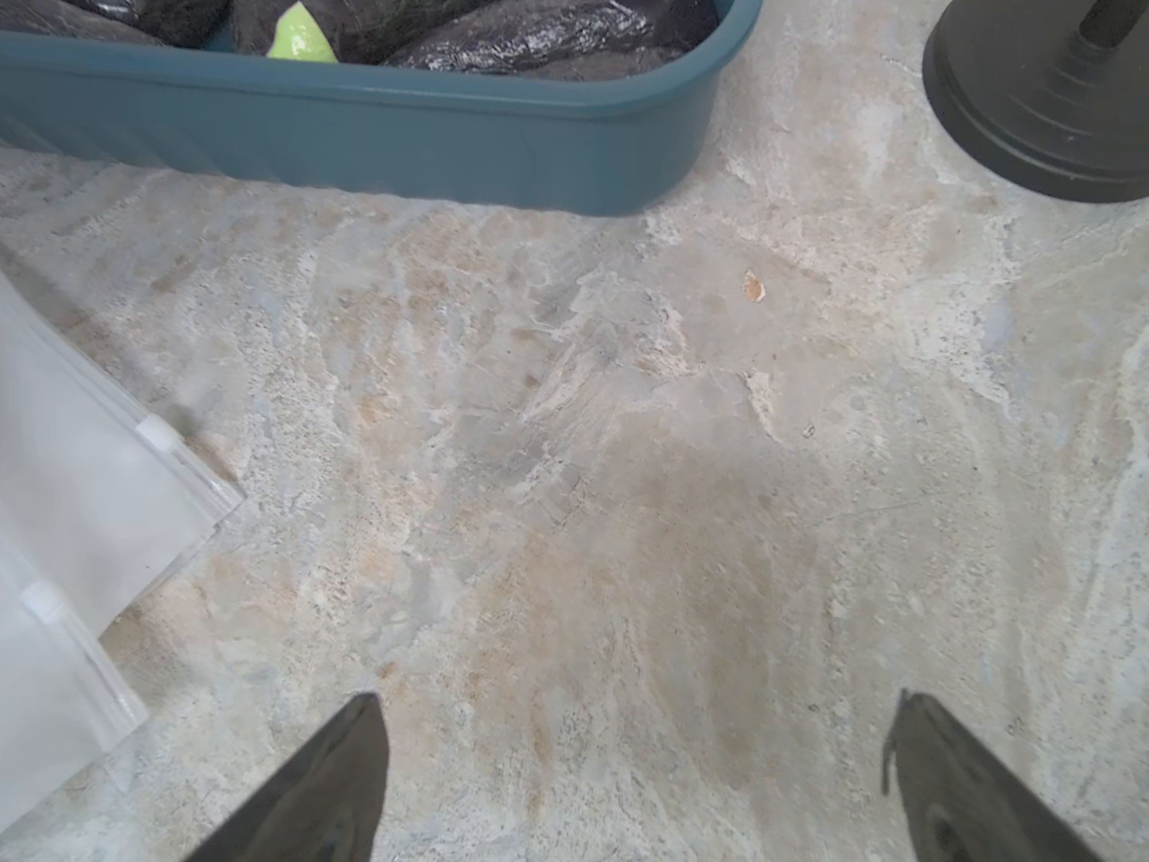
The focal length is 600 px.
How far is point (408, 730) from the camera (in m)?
0.170
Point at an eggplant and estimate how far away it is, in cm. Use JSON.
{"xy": [613, 11], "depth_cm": 22.0}
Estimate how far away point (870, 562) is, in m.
0.184
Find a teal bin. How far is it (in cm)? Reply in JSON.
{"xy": [589, 148], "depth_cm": 18.1}
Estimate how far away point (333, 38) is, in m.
0.210
